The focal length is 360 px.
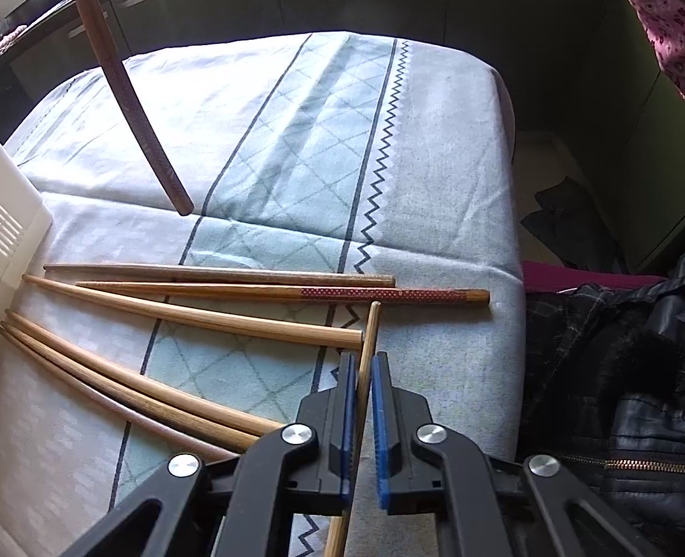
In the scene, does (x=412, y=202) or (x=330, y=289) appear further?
(x=412, y=202)

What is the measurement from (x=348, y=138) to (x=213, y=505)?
0.196 m

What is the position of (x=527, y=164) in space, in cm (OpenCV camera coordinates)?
(63.3, -39.4, 108.1)

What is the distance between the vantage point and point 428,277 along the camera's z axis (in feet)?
0.515

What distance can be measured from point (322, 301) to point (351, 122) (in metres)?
0.122

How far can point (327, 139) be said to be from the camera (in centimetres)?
20.5

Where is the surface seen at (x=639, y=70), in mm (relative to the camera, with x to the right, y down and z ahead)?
(764, -547, 575)

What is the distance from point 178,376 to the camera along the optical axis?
145mm

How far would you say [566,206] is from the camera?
98.0 centimetres

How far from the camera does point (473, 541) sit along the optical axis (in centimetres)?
4.7

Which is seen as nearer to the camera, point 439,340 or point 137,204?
point 439,340

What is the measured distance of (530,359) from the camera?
10.58 inches

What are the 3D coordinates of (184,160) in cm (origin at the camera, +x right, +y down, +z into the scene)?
(-10.3, -7.5, 21.0)

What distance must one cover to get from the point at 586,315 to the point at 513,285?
0.167 metres

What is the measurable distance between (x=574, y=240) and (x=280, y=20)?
1011 mm

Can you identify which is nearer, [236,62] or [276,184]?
[276,184]

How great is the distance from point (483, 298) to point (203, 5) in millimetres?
872

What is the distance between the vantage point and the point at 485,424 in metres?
0.125

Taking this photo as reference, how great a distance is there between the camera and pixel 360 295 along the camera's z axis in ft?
0.494

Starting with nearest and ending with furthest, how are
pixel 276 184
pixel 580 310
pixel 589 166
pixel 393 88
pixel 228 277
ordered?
pixel 228 277, pixel 276 184, pixel 393 88, pixel 580 310, pixel 589 166

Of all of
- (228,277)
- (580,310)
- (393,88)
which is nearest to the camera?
(228,277)

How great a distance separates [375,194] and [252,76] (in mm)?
169

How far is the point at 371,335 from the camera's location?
13.3 centimetres
